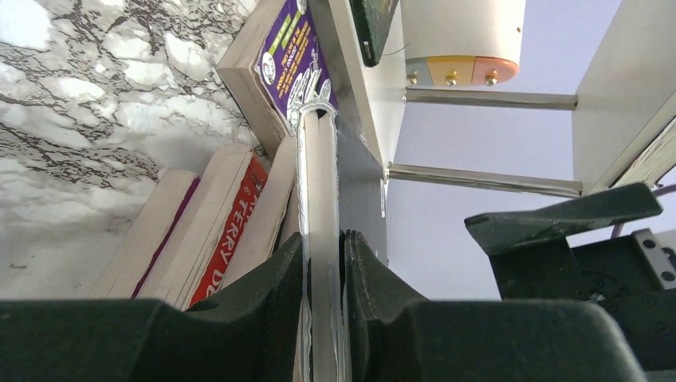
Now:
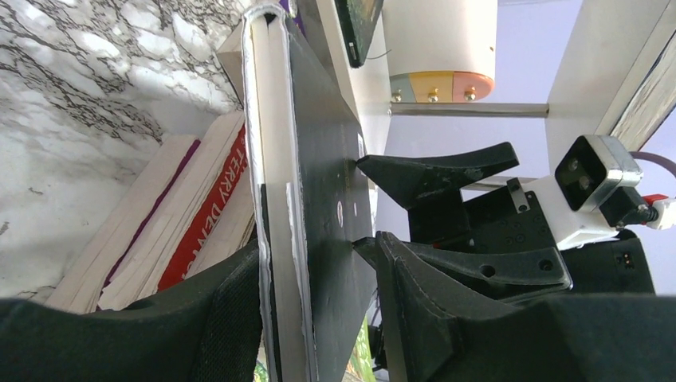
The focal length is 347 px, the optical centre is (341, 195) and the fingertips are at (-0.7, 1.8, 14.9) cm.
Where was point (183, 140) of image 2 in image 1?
[182, 178]
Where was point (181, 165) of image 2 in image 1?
[180, 208]
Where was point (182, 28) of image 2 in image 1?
[177, 48]
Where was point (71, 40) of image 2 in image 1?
[45, 90]
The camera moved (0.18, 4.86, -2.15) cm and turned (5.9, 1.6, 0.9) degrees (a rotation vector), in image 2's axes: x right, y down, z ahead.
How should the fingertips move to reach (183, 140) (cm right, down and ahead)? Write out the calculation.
Match in image 1: (182, 178)
Lens distortion: small
With the camera's turn undone = (182, 178) rotated by (-5.9, -1.6, -0.9) degrees = (170, 216)
Parallax in y = 216 - 140 = 76 px
Pixels from centre = 216 - 195 = 21 px
Depth = (focal length · move down - pixels from centre · move ahead) / parallax = (347 · 4.86 - 21 · (-2.15)) / 76 = (1686.42 - (-45.15)) / 76 = 1731.57 / 76 = 22.8 cm
Right of the camera = (x - centre x) · depth / focal length = (183 - 341) · 22.8 / 347 = -10.4 cm
Down from the camera = (y - centre y) · depth / focal length = (140 - 195) · 22.8 / 347 = -3.6 cm
Offset = (right, down, depth) - fingertips = (-10.4, -3.6, 22.8) - (-0.7, 1.8, 14.9) = (-9.7, -5.4, 7.9) cm
Would the fingertips close on that exact spot? no
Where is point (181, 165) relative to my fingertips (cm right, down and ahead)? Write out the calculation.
Match in image 1: (180, 208)
Lens distortion: small
With the camera's turn undone = (180, 208) rotated by (-5.9, -1.6, -0.9) degrees = (167, 247)
Parallax in y = 247 - 165 = 82 px
Pixels from centre = 247 - 195 = 52 px
Depth = (focal length · move down - pixels from centre · move ahead) / parallax = (347 · 4.86 - 52 · (-2.15)) / 82 = (1686.42 - (-111.8)) / 82 = 1798.22 / 82 = 21.9 cm
Right of the camera = (x - centre x) · depth / focal length = (181 - 341) · 21.9 / 347 = -10.1 cm
Down from the camera = (y - centre y) · depth / focal length = (165 - 195) · 21.9 / 347 = -1.9 cm
Offset = (right, down, depth) - fingertips = (-10.1, -1.9, 21.9) - (-0.7, 1.8, 14.9) = (-9.4, -3.7, 7.0) cm
Would the fingertips close on that exact spot? no
